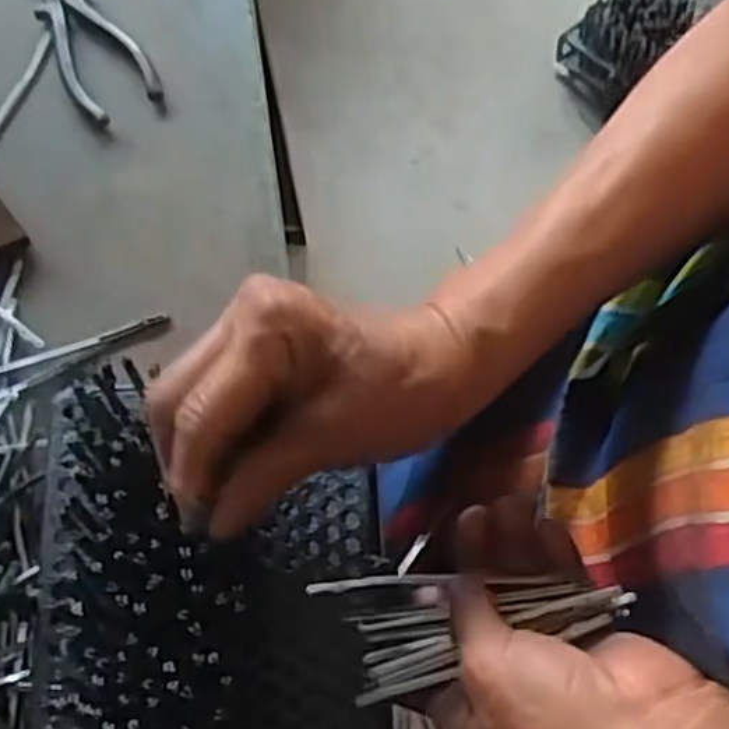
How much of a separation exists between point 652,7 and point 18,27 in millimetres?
740

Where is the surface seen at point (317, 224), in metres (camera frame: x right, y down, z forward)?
(-0.050, -0.152, 1.097)

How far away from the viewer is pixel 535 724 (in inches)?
11.56

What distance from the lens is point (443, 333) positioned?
0.342 meters

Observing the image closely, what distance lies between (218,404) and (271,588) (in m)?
0.109

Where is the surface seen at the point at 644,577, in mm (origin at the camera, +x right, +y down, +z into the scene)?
(111, 85, 360)

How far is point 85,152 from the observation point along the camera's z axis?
0.588 meters

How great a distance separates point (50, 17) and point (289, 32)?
0.629 m

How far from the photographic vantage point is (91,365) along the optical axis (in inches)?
20.99

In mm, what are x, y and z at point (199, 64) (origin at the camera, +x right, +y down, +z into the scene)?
(-98, -177, 603)

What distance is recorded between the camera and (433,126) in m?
1.186

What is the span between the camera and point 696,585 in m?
0.312

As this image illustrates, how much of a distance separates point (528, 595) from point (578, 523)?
7.1cm

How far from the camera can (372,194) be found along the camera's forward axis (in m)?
1.129

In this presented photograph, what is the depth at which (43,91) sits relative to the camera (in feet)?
1.984

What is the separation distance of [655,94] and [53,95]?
15.28 inches

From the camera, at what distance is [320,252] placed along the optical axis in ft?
3.572
